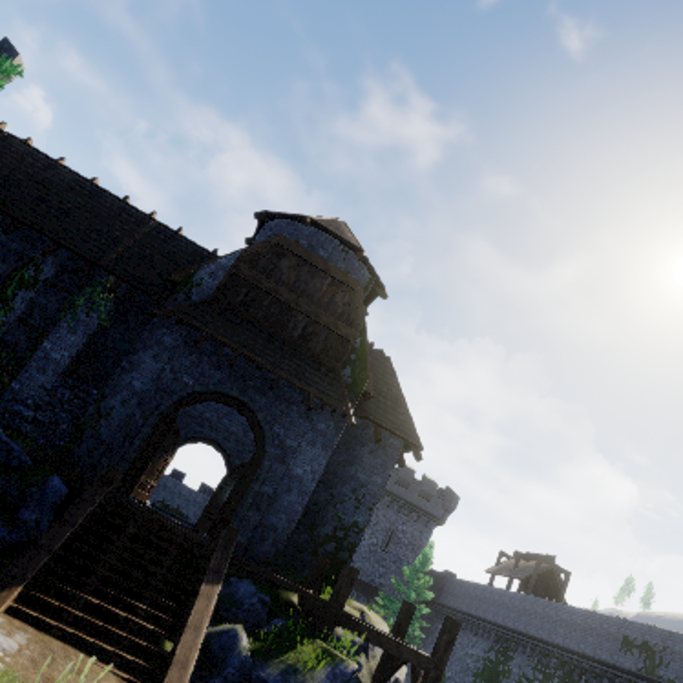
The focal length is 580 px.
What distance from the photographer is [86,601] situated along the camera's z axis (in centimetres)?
1027

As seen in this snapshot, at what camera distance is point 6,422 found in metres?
18.1

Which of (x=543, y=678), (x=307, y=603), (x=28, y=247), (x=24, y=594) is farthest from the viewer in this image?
(x=543, y=678)

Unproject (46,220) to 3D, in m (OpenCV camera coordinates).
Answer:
(-9.58, -3.96, 20.07)

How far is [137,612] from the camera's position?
10712mm

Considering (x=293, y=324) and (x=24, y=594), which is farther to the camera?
(x=293, y=324)

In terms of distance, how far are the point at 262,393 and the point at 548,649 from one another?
1232 inches

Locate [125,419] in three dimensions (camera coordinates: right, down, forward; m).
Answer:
(-5.77, 2.13, 16.33)

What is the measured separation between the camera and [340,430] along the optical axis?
58.2 feet

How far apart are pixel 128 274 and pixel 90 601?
12.1 metres

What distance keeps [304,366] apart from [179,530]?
6040mm

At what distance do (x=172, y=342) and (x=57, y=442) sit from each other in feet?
16.0

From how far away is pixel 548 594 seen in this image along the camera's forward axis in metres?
46.2

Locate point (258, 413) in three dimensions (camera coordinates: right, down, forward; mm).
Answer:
(-2317, 2101, 17050)

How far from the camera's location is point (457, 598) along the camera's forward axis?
51.1 metres

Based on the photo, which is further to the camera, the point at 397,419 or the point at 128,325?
the point at 397,419

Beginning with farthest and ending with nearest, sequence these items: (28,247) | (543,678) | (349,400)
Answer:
1. (543,678)
2. (28,247)
3. (349,400)

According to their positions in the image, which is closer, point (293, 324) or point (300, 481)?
point (300, 481)

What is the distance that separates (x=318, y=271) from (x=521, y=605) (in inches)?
1361

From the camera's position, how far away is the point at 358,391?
59.7ft

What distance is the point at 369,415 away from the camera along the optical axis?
20.8 m

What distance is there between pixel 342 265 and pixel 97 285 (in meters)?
8.70

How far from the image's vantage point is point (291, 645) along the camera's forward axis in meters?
12.3
